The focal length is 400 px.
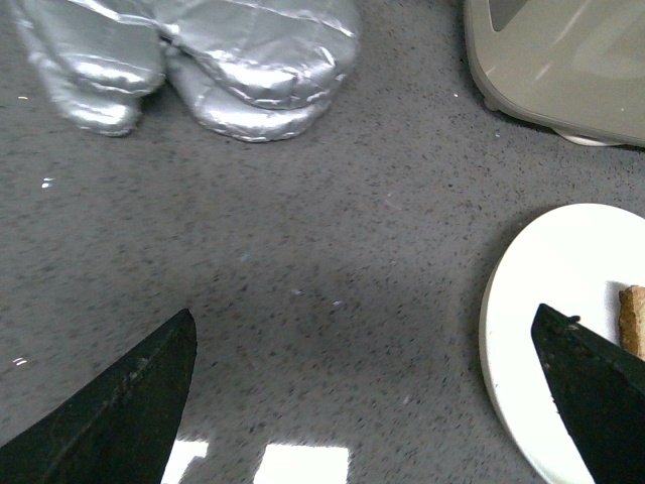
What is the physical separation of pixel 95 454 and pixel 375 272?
0.616 ft

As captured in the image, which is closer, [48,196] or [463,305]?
[48,196]

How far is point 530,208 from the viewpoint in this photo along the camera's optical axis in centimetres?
27.8

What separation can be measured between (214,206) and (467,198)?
0.162 meters

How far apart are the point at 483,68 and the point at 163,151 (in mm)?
209

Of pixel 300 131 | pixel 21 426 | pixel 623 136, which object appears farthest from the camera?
pixel 623 136

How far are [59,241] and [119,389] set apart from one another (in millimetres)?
162

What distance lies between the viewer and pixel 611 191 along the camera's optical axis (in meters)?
0.301

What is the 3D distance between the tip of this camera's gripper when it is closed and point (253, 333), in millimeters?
120

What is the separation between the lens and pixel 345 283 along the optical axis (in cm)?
23.0

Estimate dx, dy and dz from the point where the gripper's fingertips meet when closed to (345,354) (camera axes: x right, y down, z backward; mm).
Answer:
(2, 39, -117)

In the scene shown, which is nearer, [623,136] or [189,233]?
[189,233]

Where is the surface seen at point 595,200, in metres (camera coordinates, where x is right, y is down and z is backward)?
(0.202, -0.035, -0.295)

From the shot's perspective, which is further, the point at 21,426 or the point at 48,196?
the point at 48,196

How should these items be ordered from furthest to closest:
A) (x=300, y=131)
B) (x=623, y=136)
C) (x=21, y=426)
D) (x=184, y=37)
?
(x=623, y=136)
(x=300, y=131)
(x=184, y=37)
(x=21, y=426)

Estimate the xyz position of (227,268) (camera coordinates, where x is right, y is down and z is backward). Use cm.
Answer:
(-5.1, 1.1, -21.6)

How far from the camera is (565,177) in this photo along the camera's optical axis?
0.963 ft

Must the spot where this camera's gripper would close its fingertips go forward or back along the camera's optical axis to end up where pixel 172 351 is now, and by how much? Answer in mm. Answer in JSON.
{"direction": "back", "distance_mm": 18}

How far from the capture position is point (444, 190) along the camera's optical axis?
26.4 centimetres

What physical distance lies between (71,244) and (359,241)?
0.153 m

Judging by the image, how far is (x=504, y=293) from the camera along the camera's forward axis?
24.0 centimetres

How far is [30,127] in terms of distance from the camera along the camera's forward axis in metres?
0.213

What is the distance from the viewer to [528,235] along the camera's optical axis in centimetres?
25.1

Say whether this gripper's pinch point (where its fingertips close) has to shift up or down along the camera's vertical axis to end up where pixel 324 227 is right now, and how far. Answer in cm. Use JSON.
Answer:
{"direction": "up", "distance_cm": 3.0}

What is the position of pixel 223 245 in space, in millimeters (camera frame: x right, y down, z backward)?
(-54, -1, -219)

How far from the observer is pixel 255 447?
19.5cm

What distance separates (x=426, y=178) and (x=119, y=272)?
0.191 meters
